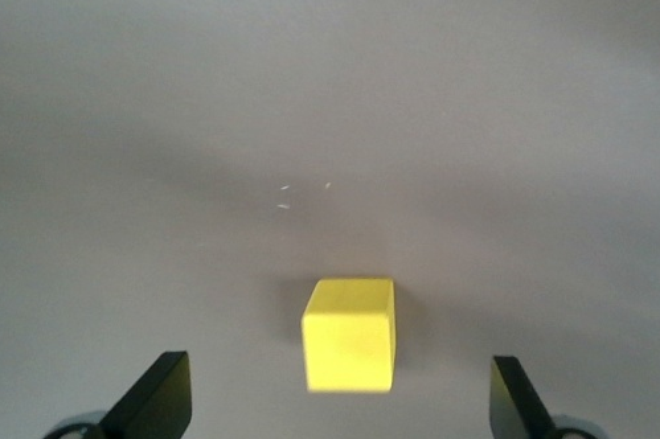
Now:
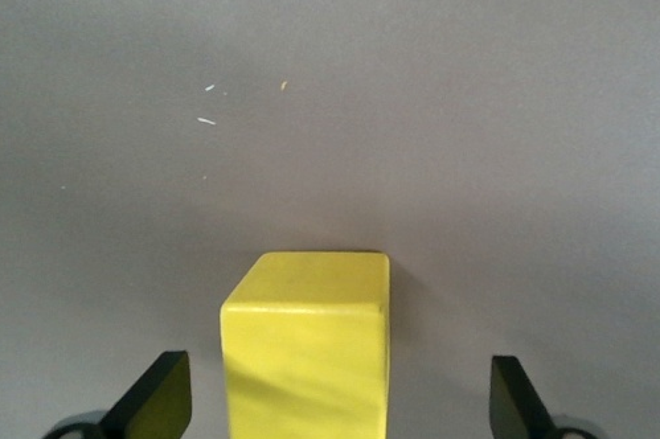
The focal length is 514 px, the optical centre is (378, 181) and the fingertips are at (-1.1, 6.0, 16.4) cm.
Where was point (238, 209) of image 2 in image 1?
[304, 255]
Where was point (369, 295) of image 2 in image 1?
[381, 305]
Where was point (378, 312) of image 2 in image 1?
[385, 317]
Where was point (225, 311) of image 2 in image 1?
[304, 319]
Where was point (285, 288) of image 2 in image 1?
[334, 303]
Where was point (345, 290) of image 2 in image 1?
[367, 303]
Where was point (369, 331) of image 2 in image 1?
[381, 327]
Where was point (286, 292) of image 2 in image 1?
[335, 306]
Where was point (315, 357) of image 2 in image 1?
[352, 342]
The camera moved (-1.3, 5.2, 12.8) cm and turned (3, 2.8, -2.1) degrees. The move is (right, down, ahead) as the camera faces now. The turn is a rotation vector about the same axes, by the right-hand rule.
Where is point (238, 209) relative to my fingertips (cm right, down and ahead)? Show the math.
Match in image 1: (304, 255)
Lens distortion: small
Corrected for the turn = (304, 255) rotated by (-3, -2.8, 2.1) degrees = (274, 280)
Shift in y = 280 - 209 = 71 px
Pixels from centre = 280 - 181 = 99 px
Depth = (focal length * move down - pixels from centre * move ahead) / shift = (514 * 5.2 - 99 * 12.8) / 71 = (2672.8 - 1267.2) / 71 = 1405.6 / 71 = 19.8 cm
Right of the camera = (x - centre x) * depth / focal length = (238 - 378) * 19.8 / 514 = -5.4 cm
Down from the camera = (y - centre y) * depth / focal length = (209 - 181) * 19.8 / 514 = 1.1 cm
Offset = (right, down, depth) - fingertips = (-5.4, 1.1, 19.8) - (-1.1, 6.0, 16.4) = (-4.3, -4.9, 3.4) cm
Would the fingertips close on that exact spot? no
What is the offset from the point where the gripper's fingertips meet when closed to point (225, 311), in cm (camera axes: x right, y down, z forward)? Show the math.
Match in image 1: (304, 319)
Lens distortion: small
Corrected for the turn = (304, 319) rotated by (-3, -2.8, 2.1) degrees = (271, 346)
Shift in x = 271 - 225 = 46 px
Pixels from centre = 271 - 378 = -107 px
Depth = (focal length * move right - pixels from centre * move ahead) / shift = (514 * (-1.3) - (-107) * 12.8) / 46 = (-668.2 - (-1369.6)) / 46 = 701.4 / 46 = 15.2 cm
Right of the camera = (x - centre x) * depth / focal length = (225 - 378) * 15.2 / 514 = -4.5 cm
Down from the camera = (y - centre y) * depth / focal length = (311 - 181) * 15.2 / 514 = 3.8 cm
Offset = (right, down, depth) - fingertips = (-4.5, 3.8, 15.2) - (-1.1, 6.0, 16.4) = (-3.4, -2.2, -1.2) cm
Would the fingertips close on that exact spot? no
